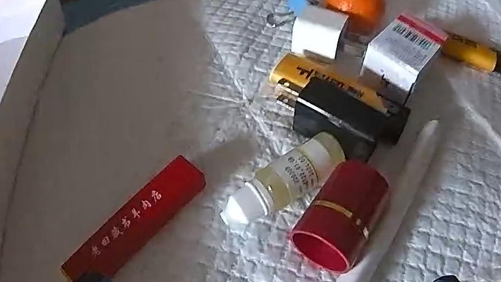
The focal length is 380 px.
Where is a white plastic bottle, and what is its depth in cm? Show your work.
Position in the image: (307, 165)
Endpoints: (221, 217), (340, 147)
Apparent size = √((340 − 221)² + (217 − 147)²) = 138 px
Real size ≈ 6.2 cm
Depth = focal length × real size ÷ apparent size = 380 × 6.2 ÷ 138 = 17.1 cm
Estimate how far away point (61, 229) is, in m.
0.168
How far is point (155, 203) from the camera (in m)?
0.165
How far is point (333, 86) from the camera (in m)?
0.179
